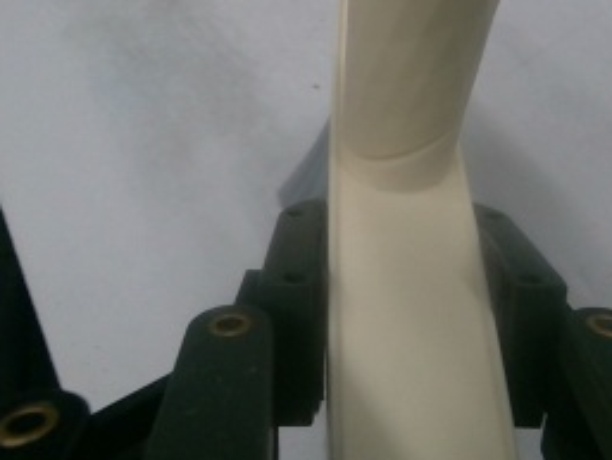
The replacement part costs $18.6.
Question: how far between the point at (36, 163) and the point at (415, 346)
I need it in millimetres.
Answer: 227 millimeters

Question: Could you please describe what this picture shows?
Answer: A dark gripper with brass-coloured rings at its joints is holding a cream-coloured object, which has a flat part and a rounded part, above a pale surface.

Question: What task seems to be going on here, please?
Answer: Gripping a cream-coloured object

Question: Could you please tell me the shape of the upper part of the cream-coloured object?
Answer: It is rounded, roughly like a cylinder.

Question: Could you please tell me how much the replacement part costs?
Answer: $18.6

